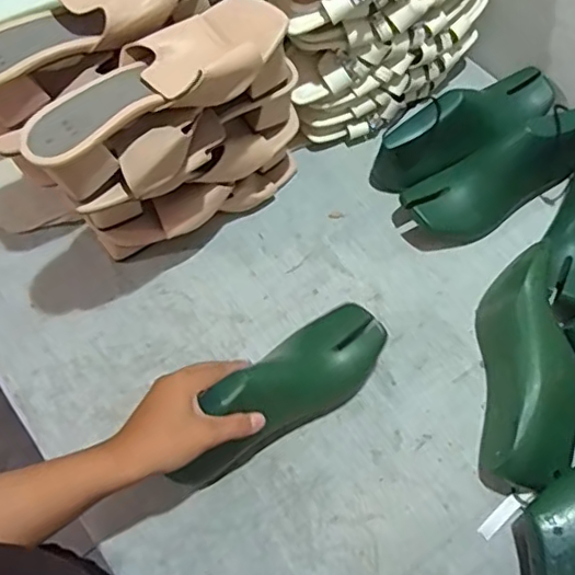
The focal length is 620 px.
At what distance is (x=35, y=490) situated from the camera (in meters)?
0.46

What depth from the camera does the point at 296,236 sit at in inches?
27.62

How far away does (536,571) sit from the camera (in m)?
0.53

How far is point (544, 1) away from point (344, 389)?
51.7 centimetres

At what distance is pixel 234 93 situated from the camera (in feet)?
1.66

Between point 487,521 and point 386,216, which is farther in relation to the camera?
point 386,216

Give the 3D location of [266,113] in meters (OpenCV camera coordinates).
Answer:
(-0.021, -0.175, 0.606)

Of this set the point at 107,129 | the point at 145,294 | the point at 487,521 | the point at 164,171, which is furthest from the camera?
the point at 145,294

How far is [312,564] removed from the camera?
567 mm

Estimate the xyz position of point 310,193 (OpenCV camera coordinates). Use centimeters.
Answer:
(2.7, -11.2, 71.9)

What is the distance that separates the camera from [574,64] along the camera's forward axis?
0.67 m

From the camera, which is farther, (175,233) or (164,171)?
(175,233)

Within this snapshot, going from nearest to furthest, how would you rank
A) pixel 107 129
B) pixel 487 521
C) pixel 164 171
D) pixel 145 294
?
pixel 107 129 → pixel 164 171 → pixel 487 521 → pixel 145 294

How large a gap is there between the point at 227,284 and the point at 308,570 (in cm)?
28.3

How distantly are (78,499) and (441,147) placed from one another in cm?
48.8

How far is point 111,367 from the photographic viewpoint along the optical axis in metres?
0.64

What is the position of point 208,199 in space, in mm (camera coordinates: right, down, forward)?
(-79, -89, 621)

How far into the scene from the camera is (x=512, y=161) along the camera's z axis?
0.64 metres

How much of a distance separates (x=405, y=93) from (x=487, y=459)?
16.29 inches

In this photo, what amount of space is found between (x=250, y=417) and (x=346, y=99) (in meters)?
0.37

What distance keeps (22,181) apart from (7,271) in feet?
0.36

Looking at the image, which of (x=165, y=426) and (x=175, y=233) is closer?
(x=165, y=426)

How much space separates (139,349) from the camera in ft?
2.13
